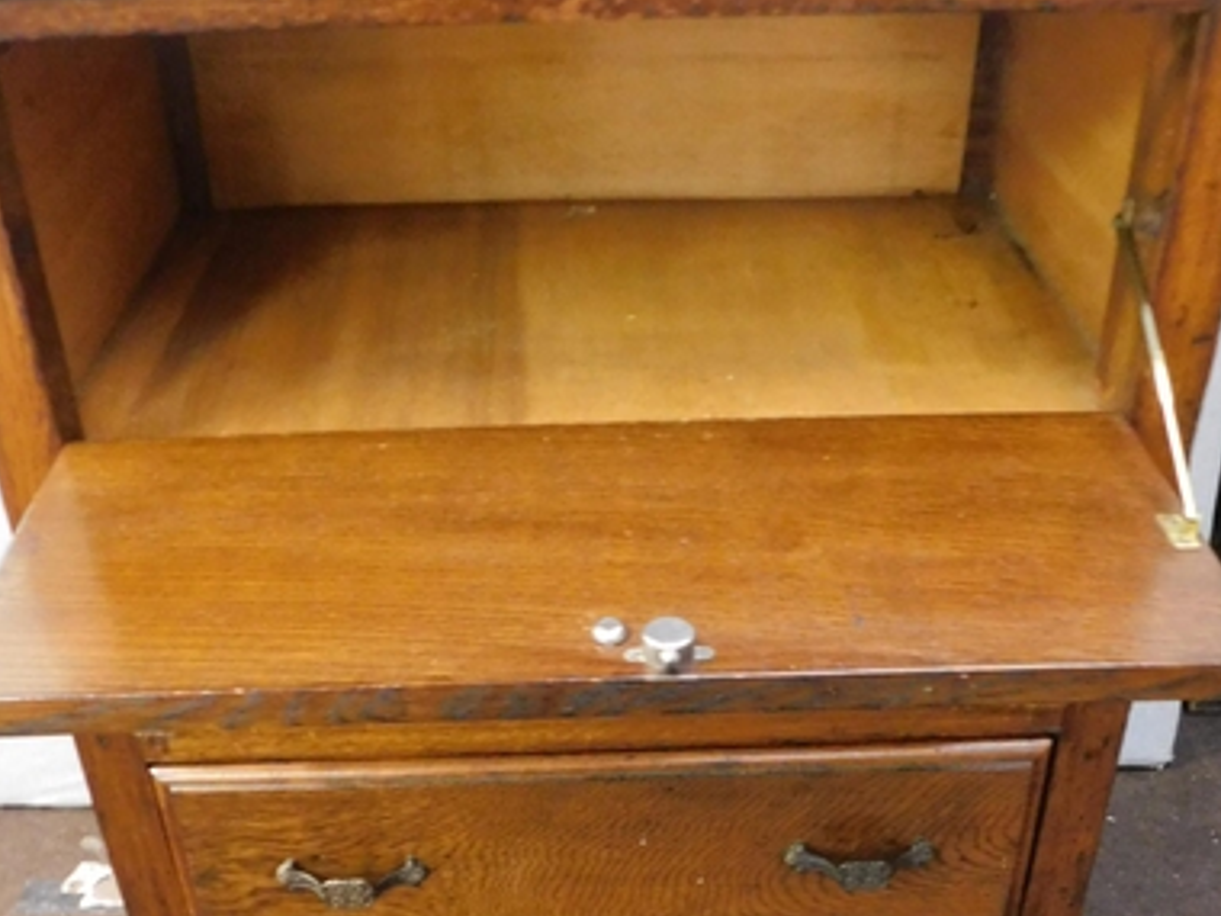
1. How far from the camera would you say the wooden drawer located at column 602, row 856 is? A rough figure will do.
1.5 meters
